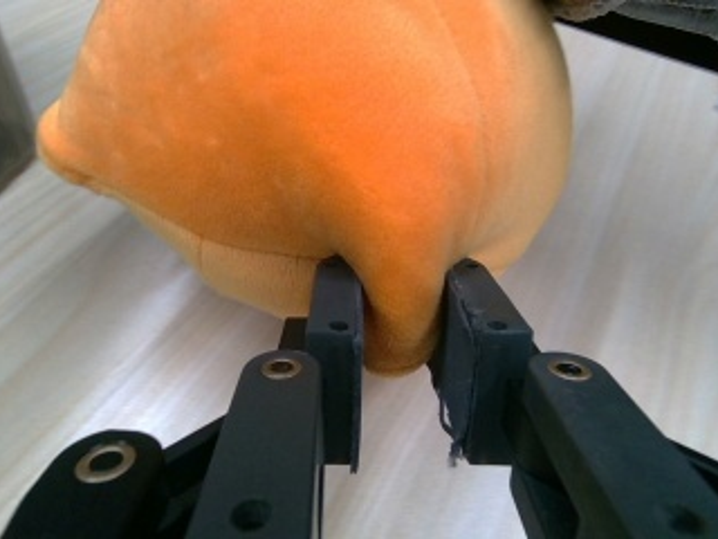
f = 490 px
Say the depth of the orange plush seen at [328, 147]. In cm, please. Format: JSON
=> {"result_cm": 7.8}
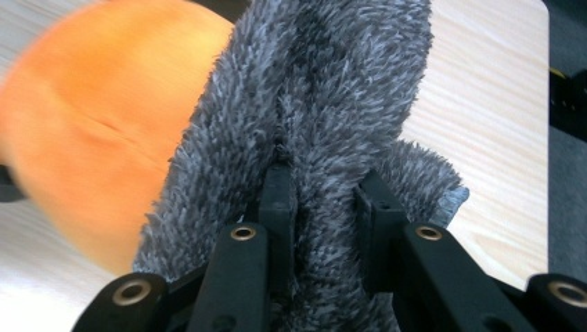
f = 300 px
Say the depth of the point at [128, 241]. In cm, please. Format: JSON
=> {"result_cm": 9.7}
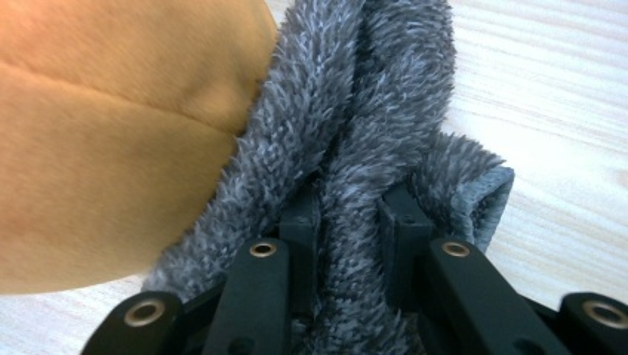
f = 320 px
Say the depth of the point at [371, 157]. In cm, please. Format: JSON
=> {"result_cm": 8.7}
